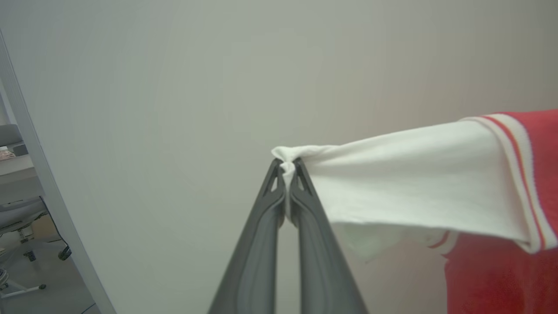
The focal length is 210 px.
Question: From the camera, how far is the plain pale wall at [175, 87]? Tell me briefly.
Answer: 265 millimeters from the camera.

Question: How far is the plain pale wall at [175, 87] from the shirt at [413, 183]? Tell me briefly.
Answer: My estimate is 270 millimeters.

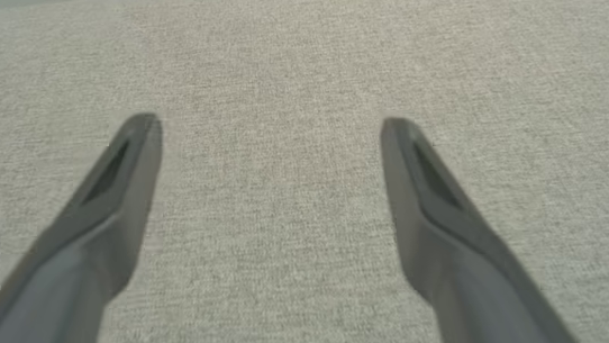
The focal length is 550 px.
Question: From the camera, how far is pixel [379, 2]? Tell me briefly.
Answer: 330 millimeters from the camera.

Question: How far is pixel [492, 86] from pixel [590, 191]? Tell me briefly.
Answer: My estimate is 68 millimeters.

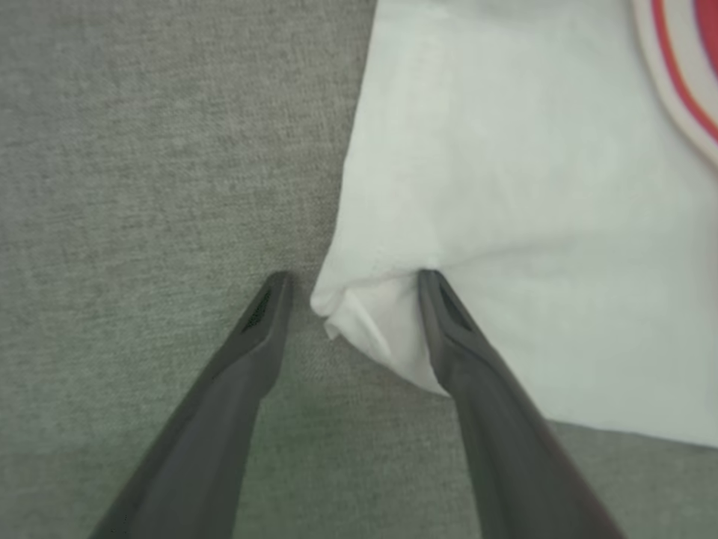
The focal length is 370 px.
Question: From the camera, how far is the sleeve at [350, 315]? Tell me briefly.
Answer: 96 millimeters from the camera.

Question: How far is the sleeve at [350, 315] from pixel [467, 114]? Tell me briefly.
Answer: My estimate is 62 millimeters.

